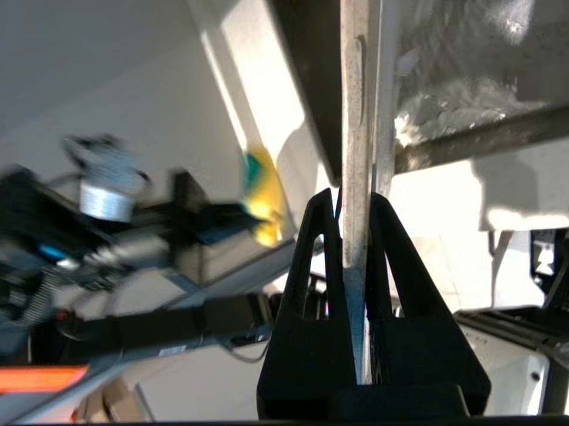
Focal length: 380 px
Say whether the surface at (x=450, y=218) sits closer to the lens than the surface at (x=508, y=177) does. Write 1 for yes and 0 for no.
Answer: 0
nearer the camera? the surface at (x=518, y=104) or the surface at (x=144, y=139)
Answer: The surface at (x=518, y=104)
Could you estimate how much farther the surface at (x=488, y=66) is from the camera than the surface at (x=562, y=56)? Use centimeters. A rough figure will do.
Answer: 10 centimetres
